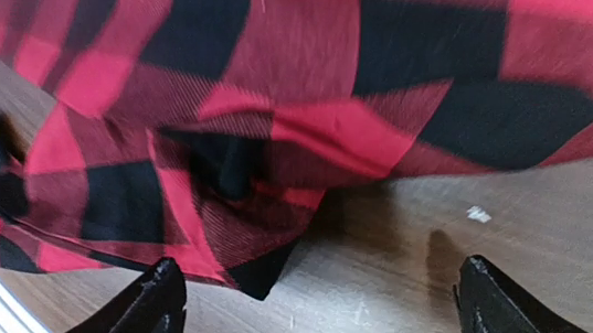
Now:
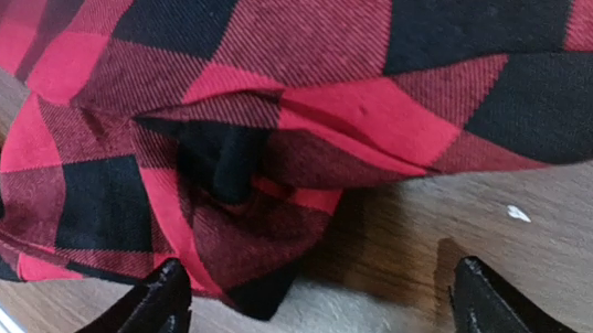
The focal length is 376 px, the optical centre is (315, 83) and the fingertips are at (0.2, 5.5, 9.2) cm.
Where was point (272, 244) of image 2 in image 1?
[266, 232]
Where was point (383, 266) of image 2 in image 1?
[361, 257]
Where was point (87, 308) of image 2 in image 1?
[100, 296]
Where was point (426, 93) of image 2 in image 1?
[387, 110]
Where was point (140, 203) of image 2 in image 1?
[154, 201]
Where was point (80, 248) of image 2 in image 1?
[101, 239]
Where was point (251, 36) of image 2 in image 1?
[251, 65]
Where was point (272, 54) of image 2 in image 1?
[267, 78]
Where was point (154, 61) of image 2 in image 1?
[171, 81]
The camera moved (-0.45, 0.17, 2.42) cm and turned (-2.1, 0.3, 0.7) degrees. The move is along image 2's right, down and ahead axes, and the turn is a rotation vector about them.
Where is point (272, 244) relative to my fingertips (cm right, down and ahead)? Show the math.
Same point in image 1: (266, 232)
Lens distortion: small
Corrected for the turn = (266, 232) rotated by (2.1, -0.3, -0.7) degrees = (266, 217)
Disparity in y = 217 - 244 = -27 px
Pixels from centre = 217 - 83 = 134 px
Depth = (focal length × move down - pixels from centre × move ahead) / disparity = (376 × 0.17 - 134 × 2.42) / (-27) = (63.92 - 324.28) / (-27) = -260.36 / (-27) = 9.6 cm
Right of the camera ≈ -1.2 cm
Down from the camera ≈ 4.4 cm
From the fingertips = (right, down, depth) - fingertips = (-1.2, 4.4, 9.6) - (0.2, 5.5, 9.2) = (-1.4, -1.1, 0.4) cm
Between the fingers? maybe
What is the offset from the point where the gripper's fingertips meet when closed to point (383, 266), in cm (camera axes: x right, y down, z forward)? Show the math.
Same point in image 1: (361, 257)
Lens distortion: significant, but it mostly cancels in the depth
Corrected for the turn = (361, 257) rotated by (2.1, -0.3, -0.7) degrees = (360, 240)
Disparity in y = 240 - 266 = -26 px
Pixels from centre = 240 - 83 = 157 px
Depth = (focal length × move down - pixels from centre × move ahead) / disparity = (376 × 0.17 - 157 × 2.42) / (-26) = (63.92 - 379.94) / (-26) = -316.02 / (-26) = 12.2 cm
Right of the camera ≈ 2.4 cm
Down from the camera ≈ 6.5 cm
From the fingertips = (right, down, depth) - fingertips = (2.4, 6.5, 12.2) - (0.2, 5.5, 9.2) = (2.2, 1.0, 3.0) cm
Between the fingers? no
